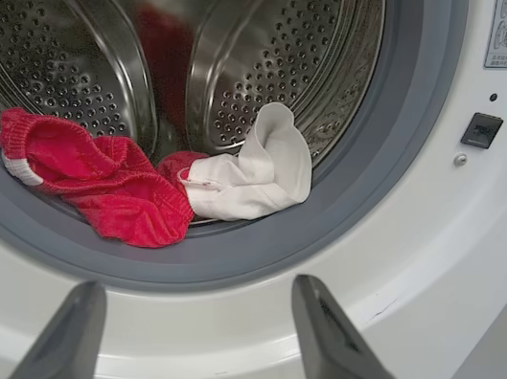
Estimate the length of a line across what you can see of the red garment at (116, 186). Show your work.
True span ~ 13.4 cm
Edges: (5, 158), (189, 205)
Apparent span = sqrt((189 - 5)**2 + (205 - 158)**2) = 190 px
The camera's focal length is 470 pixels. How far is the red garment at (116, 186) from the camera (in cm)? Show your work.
Distance from the camera = focal length * true span / apparent span = 470 * 13.4 / 190 = 33.1 cm
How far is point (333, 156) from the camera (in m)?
0.334
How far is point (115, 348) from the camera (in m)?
0.352
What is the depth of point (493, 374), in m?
0.751
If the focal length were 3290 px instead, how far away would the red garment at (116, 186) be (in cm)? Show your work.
Distance from the camera = focal length * true span / apparent span = 3290 * 13.4 / 190 = 232.0 cm
